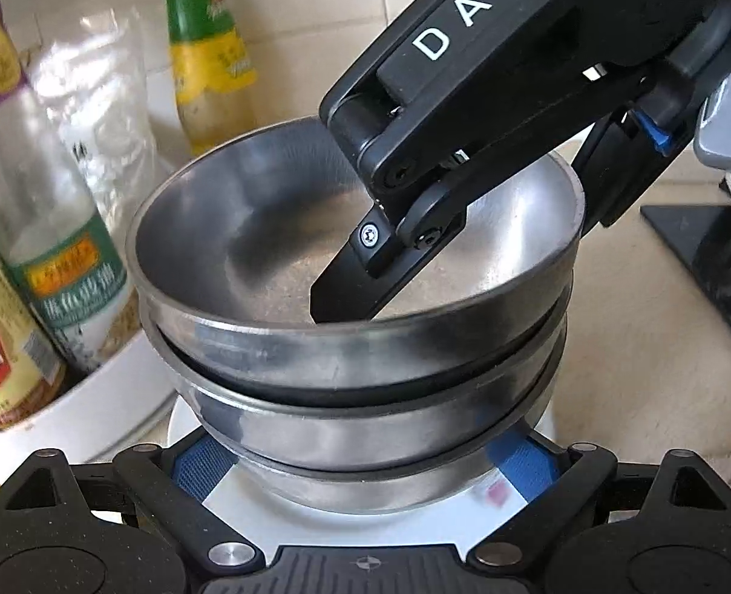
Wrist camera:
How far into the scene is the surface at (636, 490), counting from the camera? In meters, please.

It's roughly 0.077 meters from the lens.

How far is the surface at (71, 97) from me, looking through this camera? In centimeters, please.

Roughly 20.8 centimeters.

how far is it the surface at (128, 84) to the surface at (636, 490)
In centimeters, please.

About 29.3 centimeters.

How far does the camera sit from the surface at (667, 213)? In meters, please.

Looks like 0.351 meters.

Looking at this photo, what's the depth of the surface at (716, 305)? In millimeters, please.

I'd say 265 millimeters.

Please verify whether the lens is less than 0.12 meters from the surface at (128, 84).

no

